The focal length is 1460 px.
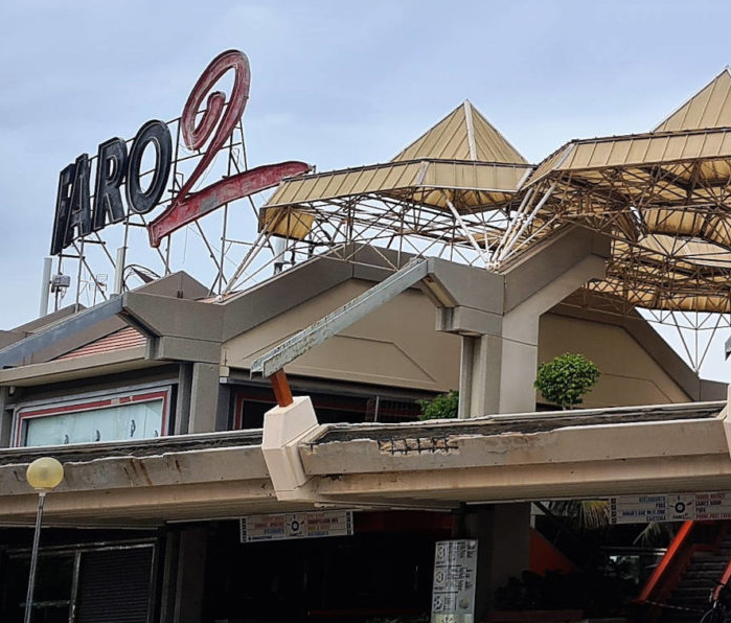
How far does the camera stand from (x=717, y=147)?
29925 mm

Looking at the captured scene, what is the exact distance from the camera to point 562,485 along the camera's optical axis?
2520cm

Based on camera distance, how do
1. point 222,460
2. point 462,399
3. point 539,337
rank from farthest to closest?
point 539,337
point 462,399
point 222,460

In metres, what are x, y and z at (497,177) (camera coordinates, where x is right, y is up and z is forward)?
(3.10, 3.17, 34.35)

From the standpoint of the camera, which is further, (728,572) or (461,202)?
(461,202)

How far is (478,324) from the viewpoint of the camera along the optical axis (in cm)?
3187

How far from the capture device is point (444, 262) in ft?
101

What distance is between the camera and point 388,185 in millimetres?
34010

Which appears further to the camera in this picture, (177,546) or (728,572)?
(177,546)

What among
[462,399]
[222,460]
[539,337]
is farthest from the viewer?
[539,337]

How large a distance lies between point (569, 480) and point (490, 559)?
6293mm

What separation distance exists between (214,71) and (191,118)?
4.60 ft

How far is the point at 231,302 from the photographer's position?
1331 inches

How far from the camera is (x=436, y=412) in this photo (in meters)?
33.7

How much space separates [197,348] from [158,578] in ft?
18.2

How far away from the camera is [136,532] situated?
35094 millimetres

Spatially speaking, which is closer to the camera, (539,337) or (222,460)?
(222,460)

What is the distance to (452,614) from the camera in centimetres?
2702

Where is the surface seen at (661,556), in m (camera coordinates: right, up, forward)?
(6.69, -5.55, 33.26)

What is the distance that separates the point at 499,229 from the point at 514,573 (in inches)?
361

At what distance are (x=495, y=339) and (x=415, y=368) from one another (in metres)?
4.65

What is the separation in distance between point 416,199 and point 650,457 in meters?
13.0

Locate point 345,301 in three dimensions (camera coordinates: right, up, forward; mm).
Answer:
(-493, 246, 36032)
